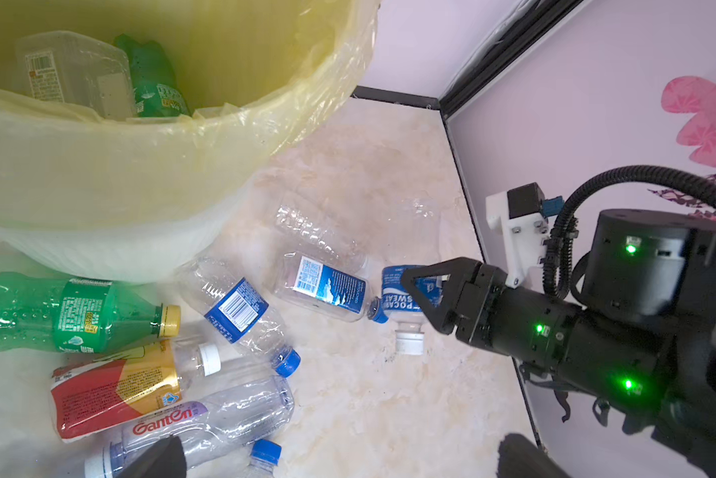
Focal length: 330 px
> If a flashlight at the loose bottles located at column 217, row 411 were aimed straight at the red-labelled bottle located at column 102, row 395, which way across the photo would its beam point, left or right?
left
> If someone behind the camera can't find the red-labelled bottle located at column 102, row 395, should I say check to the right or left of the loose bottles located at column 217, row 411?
left
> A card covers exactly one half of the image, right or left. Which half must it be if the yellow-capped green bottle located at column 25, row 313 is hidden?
left
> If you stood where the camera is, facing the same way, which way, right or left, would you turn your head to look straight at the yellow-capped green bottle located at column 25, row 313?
left
